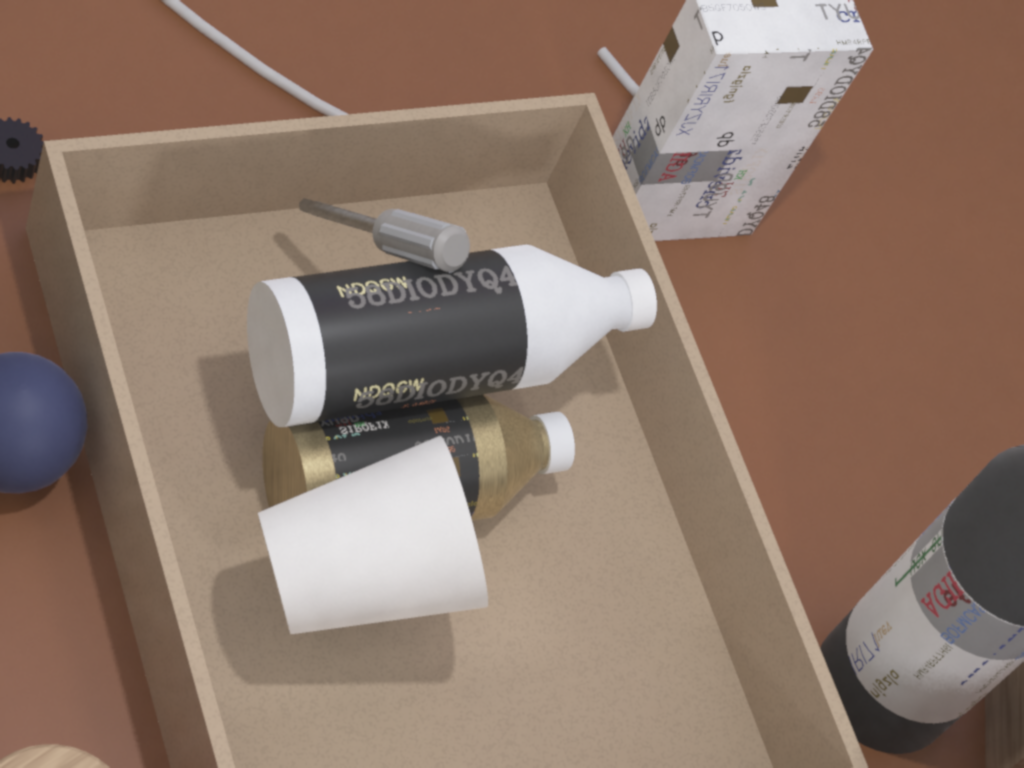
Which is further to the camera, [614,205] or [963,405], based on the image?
[963,405]

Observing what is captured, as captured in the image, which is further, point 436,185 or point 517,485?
point 436,185

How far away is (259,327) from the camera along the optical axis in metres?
1.119

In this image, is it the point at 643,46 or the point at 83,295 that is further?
the point at 643,46

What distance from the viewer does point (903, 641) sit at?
3.694 feet

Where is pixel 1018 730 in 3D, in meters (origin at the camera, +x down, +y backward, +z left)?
(0.173, -1.181, -0.254)

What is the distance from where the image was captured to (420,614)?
42.49 inches

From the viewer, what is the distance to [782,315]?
1325 millimetres

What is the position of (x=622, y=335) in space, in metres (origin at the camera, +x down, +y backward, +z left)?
(-0.026, -1.259, -0.059)

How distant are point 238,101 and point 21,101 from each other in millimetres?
118

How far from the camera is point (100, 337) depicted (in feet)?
3.609

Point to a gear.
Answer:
[19,150]

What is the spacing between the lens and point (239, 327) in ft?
3.976

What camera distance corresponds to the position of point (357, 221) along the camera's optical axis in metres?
1.164

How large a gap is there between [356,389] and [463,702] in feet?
0.538

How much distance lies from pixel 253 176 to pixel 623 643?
1.005 ft

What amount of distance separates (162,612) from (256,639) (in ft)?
0.251

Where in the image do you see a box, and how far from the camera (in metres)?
(735,109), 1.227 metres

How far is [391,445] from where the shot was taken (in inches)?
44.29
